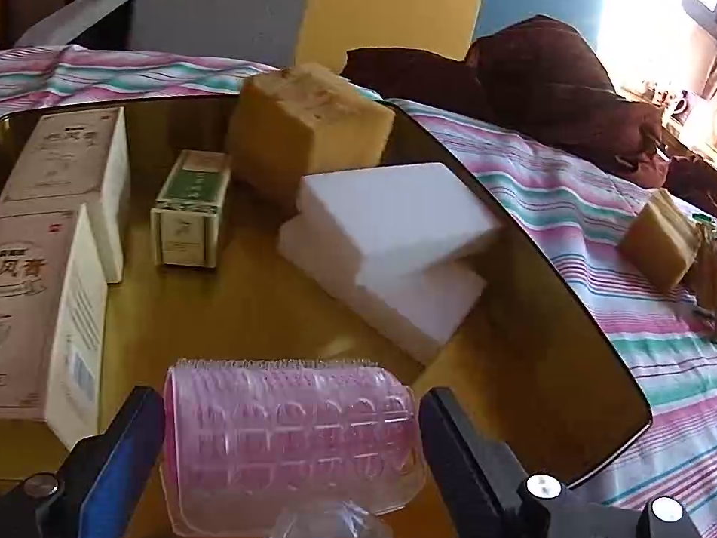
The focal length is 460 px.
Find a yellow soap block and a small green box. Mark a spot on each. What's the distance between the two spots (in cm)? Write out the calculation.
Yellow soap block: pixel (308, 133), depth ≈ 22.5 cm
Small green box: pixel (191, 209), depth ≈ 20.9 cm
Offset across the image ≈ 6.8 cm
Depth offset = 22.5 - 20.9 = 1.6 cm
Straight-line distance = sqrt(offset across the image^2 + depth offset^2) = sqrt(6.8^2 + 1.6^2) = 7.0 cm
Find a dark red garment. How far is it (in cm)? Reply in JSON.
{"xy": [550, 81], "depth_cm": 48.5}
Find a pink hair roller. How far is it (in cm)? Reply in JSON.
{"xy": [293, 450], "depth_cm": 10.7}
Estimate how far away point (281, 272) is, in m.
0.24
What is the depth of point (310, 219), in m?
0.22
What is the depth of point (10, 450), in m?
0.12
